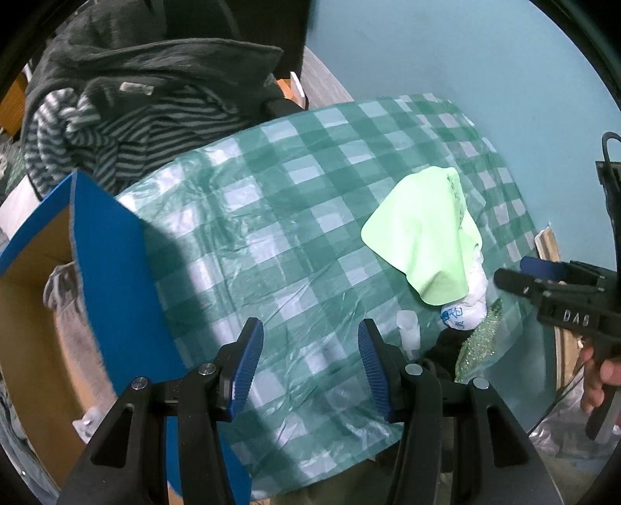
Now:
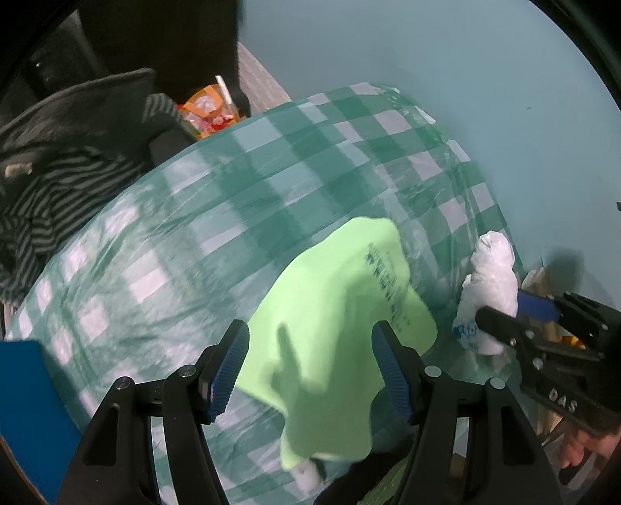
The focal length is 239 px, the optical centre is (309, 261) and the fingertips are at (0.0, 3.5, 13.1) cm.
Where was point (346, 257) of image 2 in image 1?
[436, 179]
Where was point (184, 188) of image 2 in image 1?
[330, 126]
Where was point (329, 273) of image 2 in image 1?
[428, 185]
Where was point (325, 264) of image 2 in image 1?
[425, 180]
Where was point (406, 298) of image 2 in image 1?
[465, 212]
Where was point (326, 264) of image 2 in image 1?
[426, 180]
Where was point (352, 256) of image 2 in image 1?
[439, 179]
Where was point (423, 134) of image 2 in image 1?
[467, 131]
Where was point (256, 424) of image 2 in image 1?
[379, 282]
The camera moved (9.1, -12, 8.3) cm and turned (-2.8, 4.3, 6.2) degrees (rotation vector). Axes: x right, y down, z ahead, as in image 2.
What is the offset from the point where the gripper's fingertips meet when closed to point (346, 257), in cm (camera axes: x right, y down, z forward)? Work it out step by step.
Match in image 1: (436, 179)
Lens distortion: too large to triangulate
Estimated depth ≈ 15.1 cm
Right of the camera = (x − centre x) × depth / focal length = (346 − 309) × 15.1 / 239 = 2.3 cm
Down from the camera = (y − centre y) × depth / focal length = (257 − 261) × 15.1 / 239 = -0.3 cm
From the fingertips = (right, down, depth) − fingertips = (2.3, -0.3, 15.1) − (0.0, 3.5, 13.1) = (2.3, -3.8, 2.0) cm
Between the fingers? no
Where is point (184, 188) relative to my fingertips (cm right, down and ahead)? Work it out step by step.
Match in image 1: (330, 126)
Lens distortion: too large to triangulate
Estimated depth ≈ 16.9 cm
Right of the camera ≈ -10.2 cm
Down from the camera ≈ -6.0 cm
From the fingertips = (right, down, depth) − fingertips = (-10.2, -6.0, 16.9) − (0.0, 3.5, 13.1) = (-10.2, -9.5, 3.8) cm
Between the fingers? no
